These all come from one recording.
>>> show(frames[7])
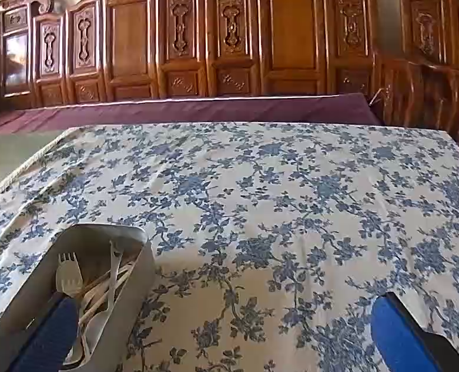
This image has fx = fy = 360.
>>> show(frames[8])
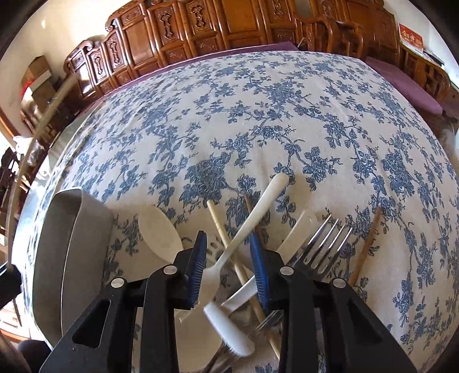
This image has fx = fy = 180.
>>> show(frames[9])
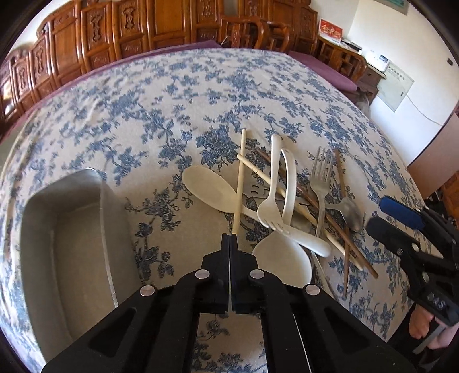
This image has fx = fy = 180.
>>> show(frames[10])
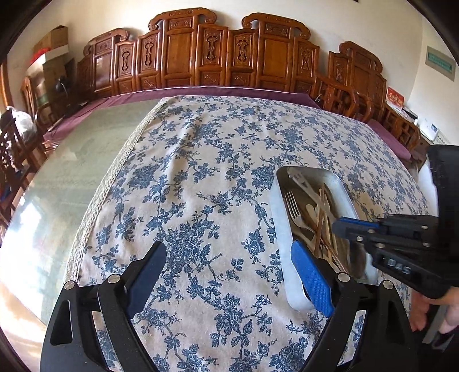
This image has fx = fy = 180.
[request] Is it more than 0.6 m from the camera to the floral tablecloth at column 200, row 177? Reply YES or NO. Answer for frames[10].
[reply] NO
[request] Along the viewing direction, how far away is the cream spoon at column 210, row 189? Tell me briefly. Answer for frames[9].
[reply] 0.17 m, roughly.
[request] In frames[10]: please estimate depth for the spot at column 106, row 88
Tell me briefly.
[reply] Approximately 1.03 m.
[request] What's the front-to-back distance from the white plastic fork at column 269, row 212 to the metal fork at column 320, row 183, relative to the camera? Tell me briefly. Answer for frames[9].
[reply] Estimated 0.04 m.
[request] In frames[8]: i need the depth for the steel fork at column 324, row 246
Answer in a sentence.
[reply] It's about 0.12 m away.
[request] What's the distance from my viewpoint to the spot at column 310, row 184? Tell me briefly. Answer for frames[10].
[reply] Depth: 0.29 m.
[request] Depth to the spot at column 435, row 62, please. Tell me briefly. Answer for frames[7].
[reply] 1.25 m, roughly.
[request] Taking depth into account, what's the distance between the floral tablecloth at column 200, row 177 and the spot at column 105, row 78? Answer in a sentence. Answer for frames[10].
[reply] The distance is about 1.54 m.
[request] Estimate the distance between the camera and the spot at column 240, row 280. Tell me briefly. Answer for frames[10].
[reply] Close to 0.20 m.
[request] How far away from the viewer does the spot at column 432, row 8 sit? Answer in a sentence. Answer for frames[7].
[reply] It's about 1.19 m away.
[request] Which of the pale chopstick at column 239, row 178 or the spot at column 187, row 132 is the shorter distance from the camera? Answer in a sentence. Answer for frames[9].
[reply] The pale chopstick at column 239, row 178 is nearer.
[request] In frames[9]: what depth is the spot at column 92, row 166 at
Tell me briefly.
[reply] Close to 0.18 m.
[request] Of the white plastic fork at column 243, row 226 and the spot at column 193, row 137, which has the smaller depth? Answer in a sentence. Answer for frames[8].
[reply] The white plastic fork at column 243, row 226 is closest.
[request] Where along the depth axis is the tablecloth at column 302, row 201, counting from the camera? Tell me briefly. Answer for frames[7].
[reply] 0.55 m.
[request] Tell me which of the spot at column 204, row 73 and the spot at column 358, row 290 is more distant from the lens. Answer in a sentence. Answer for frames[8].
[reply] The spot at column 204, row 73 is more distant.
